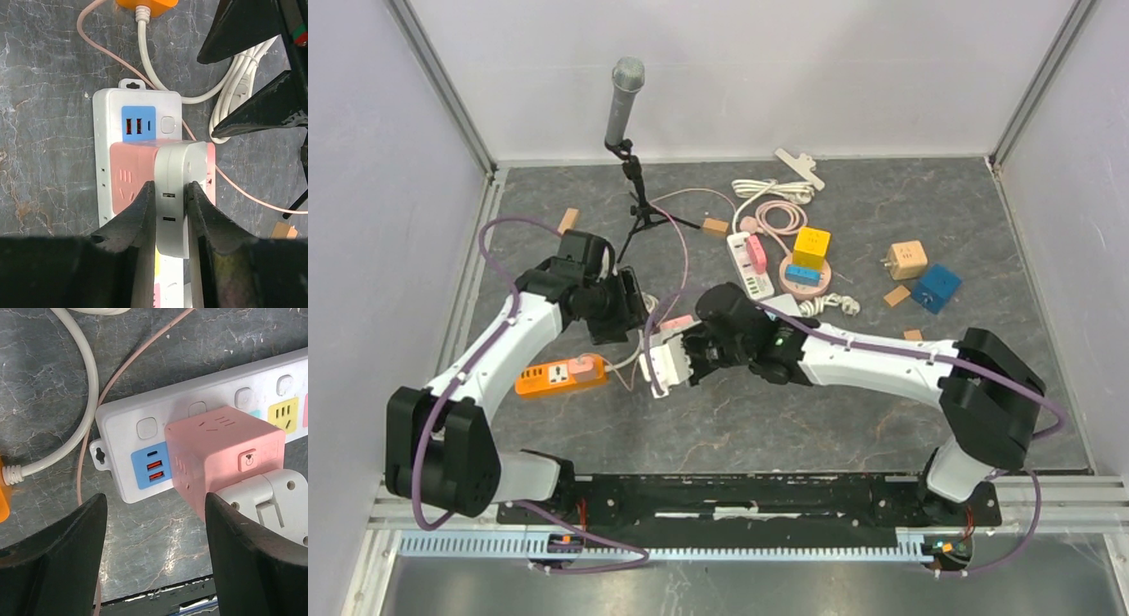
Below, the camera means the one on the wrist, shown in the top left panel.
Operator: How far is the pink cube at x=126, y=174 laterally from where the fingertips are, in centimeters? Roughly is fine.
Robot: 4 cm to the left
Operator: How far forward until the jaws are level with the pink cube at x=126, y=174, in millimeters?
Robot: 40 mm
